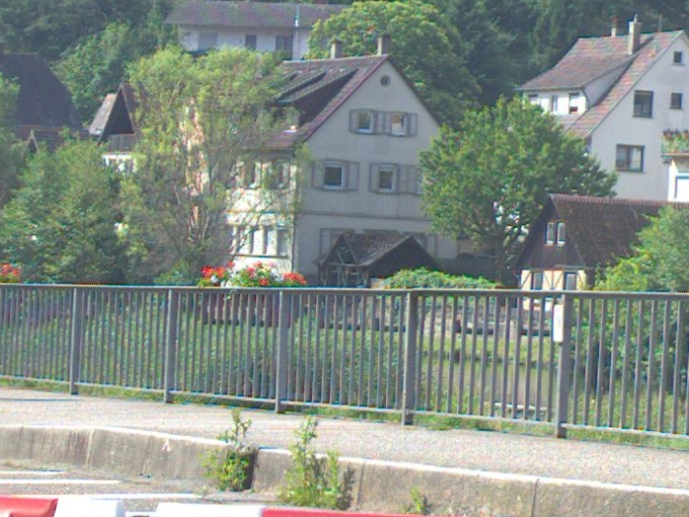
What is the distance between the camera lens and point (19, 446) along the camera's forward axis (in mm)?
22765

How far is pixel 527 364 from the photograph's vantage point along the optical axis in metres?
21.8

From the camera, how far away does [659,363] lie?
790 inches

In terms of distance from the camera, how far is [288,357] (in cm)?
2529

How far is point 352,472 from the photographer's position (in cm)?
1784

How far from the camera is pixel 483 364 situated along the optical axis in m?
22.4

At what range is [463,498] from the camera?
56.1ft

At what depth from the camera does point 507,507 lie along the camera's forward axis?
16.9 meters
